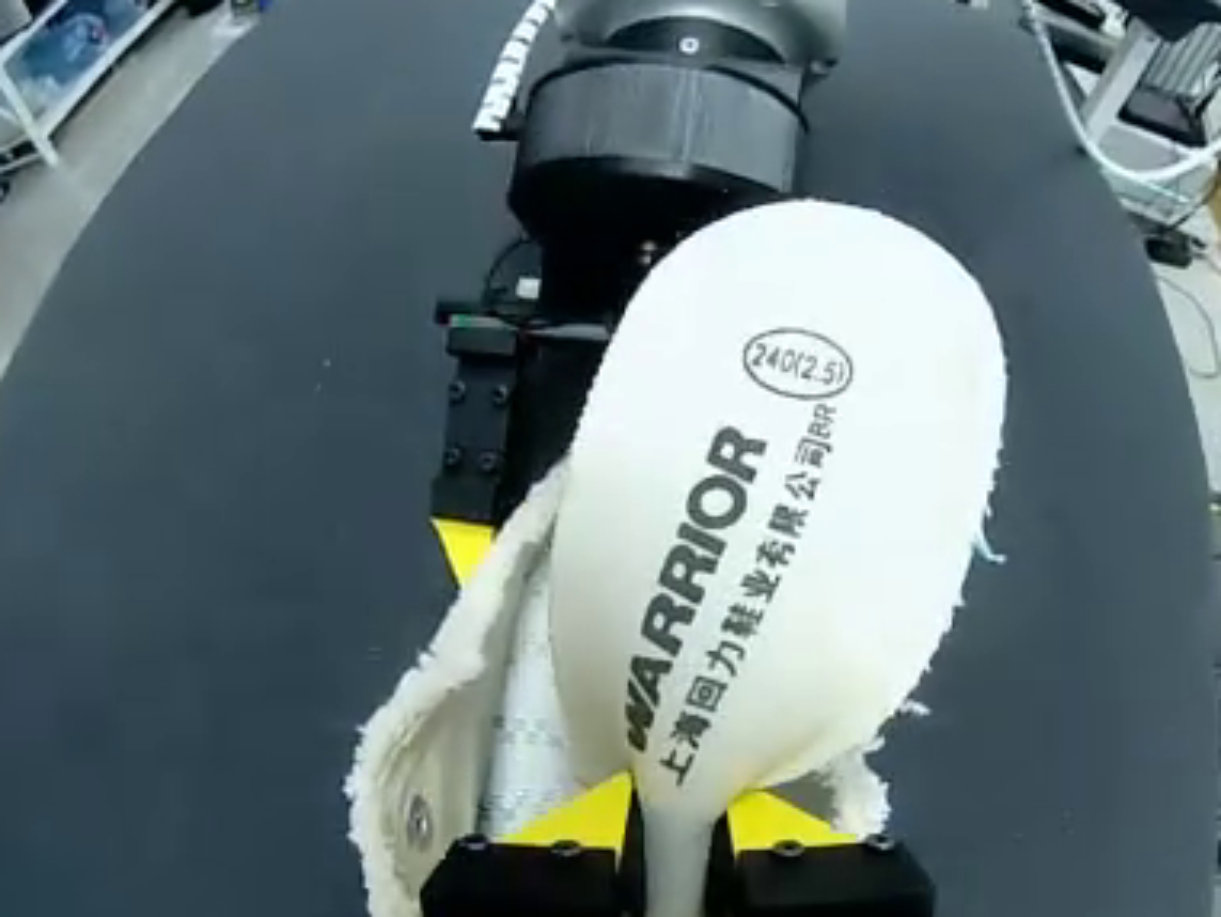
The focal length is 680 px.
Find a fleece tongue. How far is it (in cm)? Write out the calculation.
Position in the image: (793, 415)
Edge pixels: (552, 580), (905, 697)
Size in pixels = sqrt((905 - 552)**2 + (697 - 580)**2) = 372 px
Real size ~ 5.7 cm
Depth = focal length * real size / size in pixels = 680 * 5.7 / 372 = 10.4 cm
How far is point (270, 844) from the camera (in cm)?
19.3
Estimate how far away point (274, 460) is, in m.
0.24
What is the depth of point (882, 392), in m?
0.09
